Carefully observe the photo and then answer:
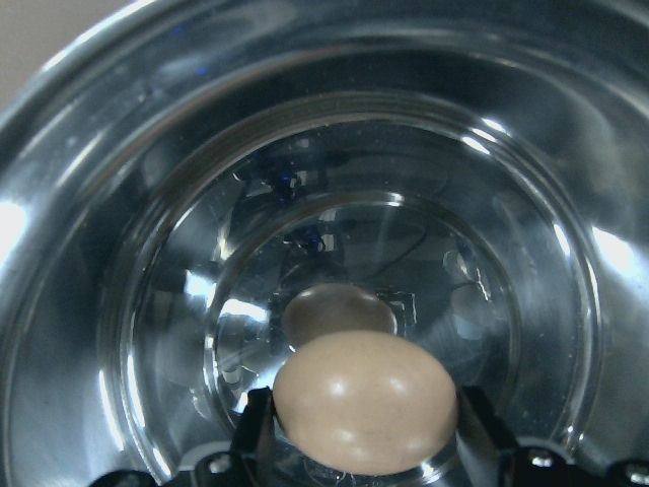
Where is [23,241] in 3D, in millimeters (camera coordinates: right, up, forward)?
(-74, 1, 115)

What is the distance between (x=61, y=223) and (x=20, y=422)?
0.182 feet

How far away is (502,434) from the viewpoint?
12.3 centimetres

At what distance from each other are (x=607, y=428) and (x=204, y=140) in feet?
0.60

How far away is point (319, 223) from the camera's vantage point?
0.637 feet

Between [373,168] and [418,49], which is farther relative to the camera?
[373,168]

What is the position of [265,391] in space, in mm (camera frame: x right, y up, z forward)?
(-20, -47, 152)

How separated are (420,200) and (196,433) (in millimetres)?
127

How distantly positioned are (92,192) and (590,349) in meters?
0.19

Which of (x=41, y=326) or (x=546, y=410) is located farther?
(x=546, y=410)

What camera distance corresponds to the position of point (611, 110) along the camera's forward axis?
0.14 meters

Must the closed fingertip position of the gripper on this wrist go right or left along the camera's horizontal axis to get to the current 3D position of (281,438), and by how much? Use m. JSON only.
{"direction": "left", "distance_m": 0.031}

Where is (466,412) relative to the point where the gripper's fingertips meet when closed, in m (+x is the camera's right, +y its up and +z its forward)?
(0.030, 0.006, -0.016)

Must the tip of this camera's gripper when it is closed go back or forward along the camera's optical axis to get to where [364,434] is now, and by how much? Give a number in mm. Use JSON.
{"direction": "back", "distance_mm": 23}

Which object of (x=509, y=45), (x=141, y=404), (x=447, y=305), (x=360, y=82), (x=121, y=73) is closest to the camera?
(x=121, y=73)

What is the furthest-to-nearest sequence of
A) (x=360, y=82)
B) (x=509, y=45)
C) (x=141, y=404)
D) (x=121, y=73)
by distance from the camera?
1. (x=141, y=404)
2. (x=360, y=82)
3. (x=509, y=45)
4. (x=121, y=73)

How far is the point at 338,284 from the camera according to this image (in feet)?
0.62

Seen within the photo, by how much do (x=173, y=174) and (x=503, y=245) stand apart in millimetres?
134

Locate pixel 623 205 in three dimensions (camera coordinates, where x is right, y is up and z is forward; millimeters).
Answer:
(104, 14, 165)

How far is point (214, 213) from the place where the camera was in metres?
0.18

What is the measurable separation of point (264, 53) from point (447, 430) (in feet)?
0.40

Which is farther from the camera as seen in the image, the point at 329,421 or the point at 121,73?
the point at 329,421

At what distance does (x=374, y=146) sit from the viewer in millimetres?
179

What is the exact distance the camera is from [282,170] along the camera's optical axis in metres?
0.18

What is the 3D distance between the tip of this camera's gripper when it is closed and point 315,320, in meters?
0.04

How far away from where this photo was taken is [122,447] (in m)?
0.17

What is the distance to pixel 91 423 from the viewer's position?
15.8 centimetres
